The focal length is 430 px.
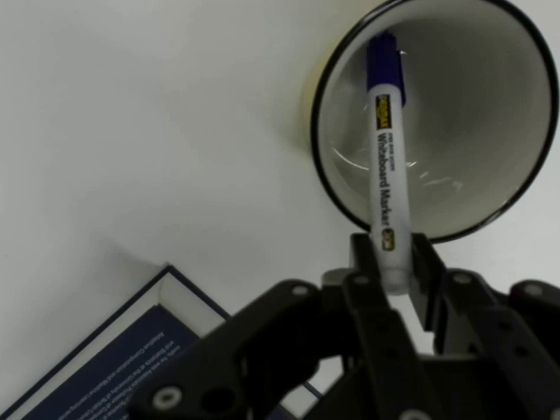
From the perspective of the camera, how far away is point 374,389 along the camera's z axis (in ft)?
0.248

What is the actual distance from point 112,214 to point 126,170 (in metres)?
0.029

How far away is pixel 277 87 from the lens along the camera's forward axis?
23.6 cm

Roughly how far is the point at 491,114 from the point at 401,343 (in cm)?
16.0

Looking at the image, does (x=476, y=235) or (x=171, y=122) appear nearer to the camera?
(x=171, y=122)

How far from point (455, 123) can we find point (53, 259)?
24.5cm

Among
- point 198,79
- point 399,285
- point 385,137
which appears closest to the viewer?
point 399,285

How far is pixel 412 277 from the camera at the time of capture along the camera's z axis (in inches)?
6.19

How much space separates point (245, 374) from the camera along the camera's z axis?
9.5cm

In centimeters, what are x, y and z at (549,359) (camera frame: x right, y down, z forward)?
(5.5, 3.0, 8.3)

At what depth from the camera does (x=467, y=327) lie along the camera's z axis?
0.100 metres

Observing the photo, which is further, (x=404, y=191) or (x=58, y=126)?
(x=58, y=126)

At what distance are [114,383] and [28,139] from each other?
0.140 meters

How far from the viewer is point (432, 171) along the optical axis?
23.2cm

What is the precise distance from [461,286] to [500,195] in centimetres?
8.8

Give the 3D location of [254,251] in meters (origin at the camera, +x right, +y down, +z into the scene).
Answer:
(-0.015, 0.026, 0.270)

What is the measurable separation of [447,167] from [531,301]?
12.5 centimetres

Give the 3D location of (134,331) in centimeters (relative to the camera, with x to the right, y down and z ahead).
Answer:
(-7.6, 6.4, 23.3)

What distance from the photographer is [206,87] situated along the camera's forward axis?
0.773 ft

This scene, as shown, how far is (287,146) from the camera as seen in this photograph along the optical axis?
0.248 meters

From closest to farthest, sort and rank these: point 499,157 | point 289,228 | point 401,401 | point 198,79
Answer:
point 401,401
point 499,157
point 198,79
point 289,228

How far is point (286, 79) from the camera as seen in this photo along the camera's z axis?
23.5cm

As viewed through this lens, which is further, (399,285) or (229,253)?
(229,253)
